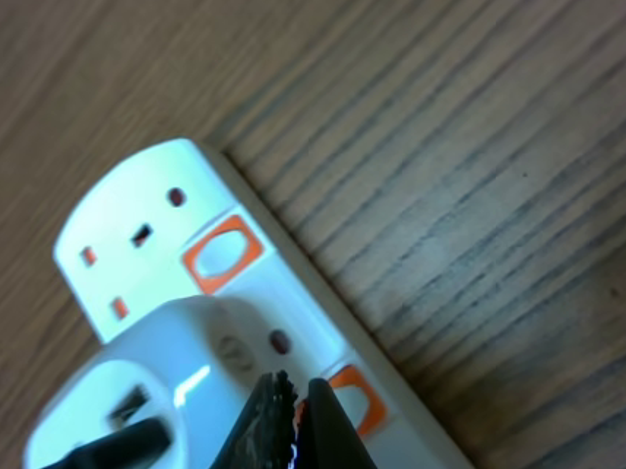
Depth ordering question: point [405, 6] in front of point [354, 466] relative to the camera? No.
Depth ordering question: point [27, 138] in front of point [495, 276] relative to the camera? No.
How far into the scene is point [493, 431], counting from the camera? Approximately 12.7 centimetres.
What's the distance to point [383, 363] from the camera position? Approximately 13.1 centimetres.
